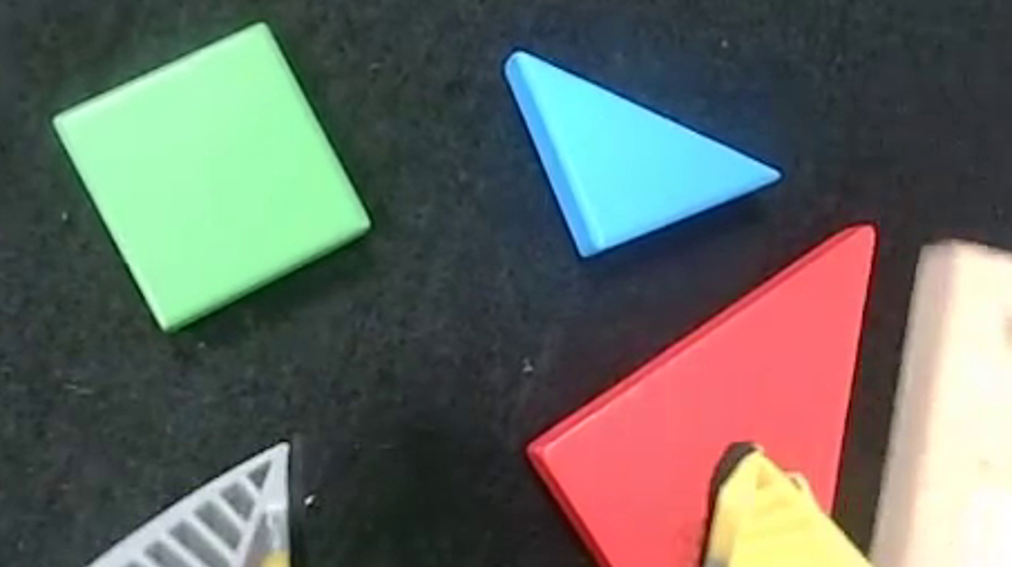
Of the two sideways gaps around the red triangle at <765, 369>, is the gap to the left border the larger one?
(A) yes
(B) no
A
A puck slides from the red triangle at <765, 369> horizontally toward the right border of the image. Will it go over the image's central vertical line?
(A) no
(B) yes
A
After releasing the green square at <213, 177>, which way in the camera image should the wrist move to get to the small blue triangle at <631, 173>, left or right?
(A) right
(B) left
A
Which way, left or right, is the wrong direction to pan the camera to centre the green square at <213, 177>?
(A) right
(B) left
A
